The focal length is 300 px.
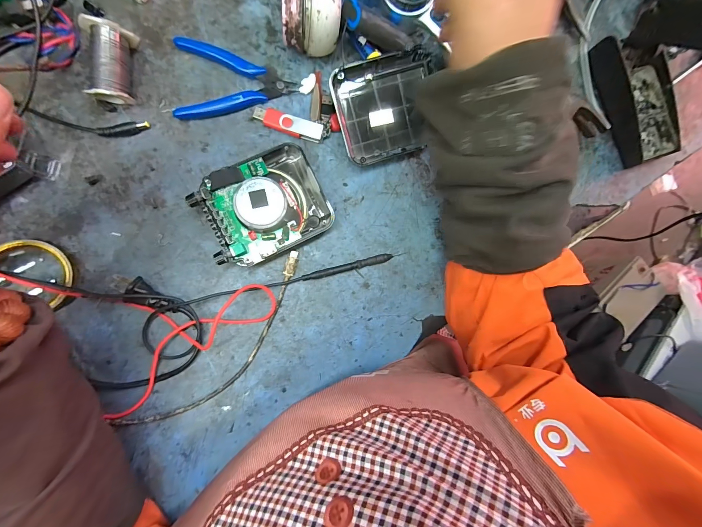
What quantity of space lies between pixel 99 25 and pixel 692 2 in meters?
0.575

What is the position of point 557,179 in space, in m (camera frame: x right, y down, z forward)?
(0.154, -0.063, 0.227)

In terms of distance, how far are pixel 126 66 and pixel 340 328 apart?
33.0cm

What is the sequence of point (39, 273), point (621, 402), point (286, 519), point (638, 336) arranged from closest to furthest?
1. point (286, 519)
2. point (621, 402)
3. point (39, 273)
4. point (638, 336)

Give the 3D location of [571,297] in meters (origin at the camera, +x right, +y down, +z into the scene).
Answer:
(0.207, 0.032, 0.285)

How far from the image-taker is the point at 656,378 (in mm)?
1020

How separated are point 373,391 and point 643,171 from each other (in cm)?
46.0

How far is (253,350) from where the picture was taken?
31.1cm

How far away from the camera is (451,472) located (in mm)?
178

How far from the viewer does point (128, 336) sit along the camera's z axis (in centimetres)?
29.5

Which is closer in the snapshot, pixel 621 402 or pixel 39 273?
pixel 621 402

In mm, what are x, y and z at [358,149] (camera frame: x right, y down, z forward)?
(9, -125, 334)

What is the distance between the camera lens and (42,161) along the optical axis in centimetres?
29.0

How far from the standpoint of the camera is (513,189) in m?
0.232

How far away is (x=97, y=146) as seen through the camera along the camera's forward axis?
299 millimetres

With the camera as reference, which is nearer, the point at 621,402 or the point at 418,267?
the point at 621,402

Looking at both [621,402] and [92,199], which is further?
[92,199]

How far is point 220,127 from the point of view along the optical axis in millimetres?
319

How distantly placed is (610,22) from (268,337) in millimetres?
598

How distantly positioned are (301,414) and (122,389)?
7.49 inches

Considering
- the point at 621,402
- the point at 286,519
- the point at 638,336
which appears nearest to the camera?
the point at 286,519

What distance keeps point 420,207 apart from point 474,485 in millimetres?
261

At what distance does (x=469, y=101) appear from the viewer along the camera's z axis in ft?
0.718
